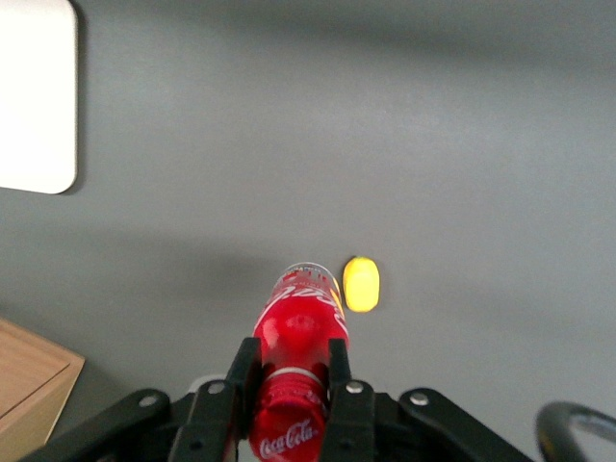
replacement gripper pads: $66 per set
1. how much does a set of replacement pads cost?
$66 per set
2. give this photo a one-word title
grip
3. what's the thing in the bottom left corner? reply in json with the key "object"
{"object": "wooden box"}
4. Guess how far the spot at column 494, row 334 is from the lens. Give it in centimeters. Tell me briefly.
56.9 cm or so.
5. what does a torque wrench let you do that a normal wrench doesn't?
it lets you tighten a bolt to a specific torque.
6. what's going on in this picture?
a black gripper is around a red coca-cola bottle over a plain grey surface, with a small yellow object, a white rounded panel and part of a wooden box nearby.
